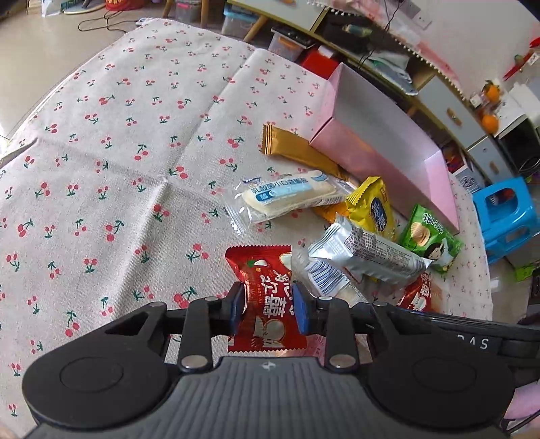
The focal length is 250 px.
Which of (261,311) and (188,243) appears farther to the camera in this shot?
(188,243)

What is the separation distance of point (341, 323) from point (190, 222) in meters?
0.149

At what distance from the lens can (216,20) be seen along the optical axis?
86.9 cm

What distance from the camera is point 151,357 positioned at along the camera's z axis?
58 millimetres

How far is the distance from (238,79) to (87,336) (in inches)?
12.57

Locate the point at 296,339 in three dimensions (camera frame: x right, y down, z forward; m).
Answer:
(0.017, 0.066, 0.141)

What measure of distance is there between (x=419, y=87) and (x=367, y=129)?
89.2 cm

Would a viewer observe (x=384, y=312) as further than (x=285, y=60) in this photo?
No

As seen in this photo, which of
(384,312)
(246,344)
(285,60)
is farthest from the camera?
(285,60)

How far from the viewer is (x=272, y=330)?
0.445 ft

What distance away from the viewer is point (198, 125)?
0.761 feet

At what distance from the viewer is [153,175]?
193mm

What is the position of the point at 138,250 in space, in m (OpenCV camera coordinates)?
(-0.095, 0.015, 0.168)

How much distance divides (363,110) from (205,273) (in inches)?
14.63

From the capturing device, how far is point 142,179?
0.188 meters

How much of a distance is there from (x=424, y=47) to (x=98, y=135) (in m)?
1.222

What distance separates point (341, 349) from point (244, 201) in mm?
166

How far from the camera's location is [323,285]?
0.191 m

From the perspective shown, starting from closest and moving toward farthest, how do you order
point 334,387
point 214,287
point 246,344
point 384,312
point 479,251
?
point 334,387
point 384,312
point 246,344
point 214,287
point 479,251

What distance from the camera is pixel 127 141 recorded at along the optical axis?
19.5 cm

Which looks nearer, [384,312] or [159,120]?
[384,312]

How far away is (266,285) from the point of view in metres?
0.144

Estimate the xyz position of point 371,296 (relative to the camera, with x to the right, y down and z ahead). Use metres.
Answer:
(0.104, 0.067, 0.232)
